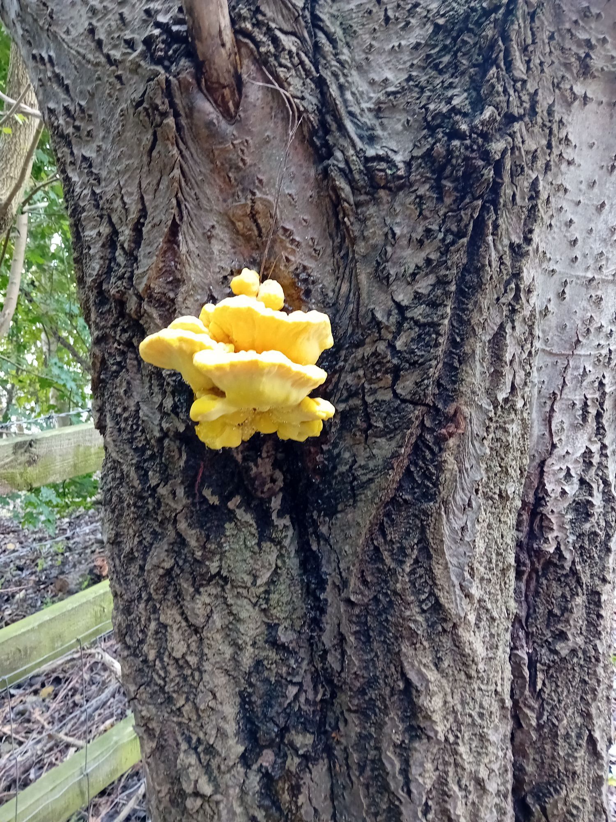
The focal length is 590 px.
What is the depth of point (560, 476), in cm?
85.3
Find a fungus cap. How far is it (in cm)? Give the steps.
Pixel: (258, 377)
Opposite edges: (193, 364), (321, 384)
Size in pixels = sqrt((321 - 193)**2 + (384 - 364)**2) = 130 px
Real size ~ 13.1 cm
Depth = focal length * real size / size in pixels = 590 * 13.1 / 130 = 59.5 cm
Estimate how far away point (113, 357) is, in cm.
77.5
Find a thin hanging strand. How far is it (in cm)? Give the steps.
Pixel: (282, 158)
Opposite edges: (269, 275), (282, 88)
Size in pixels = sqrt((282 - 269)**2 + (275 - 88)**2) = 187 px
Real size ~ 23.3 cm
Depth = focal length * real size / size in pixels = 590 * 23.3 / 187 = 73.5 cm
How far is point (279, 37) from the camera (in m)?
0.719
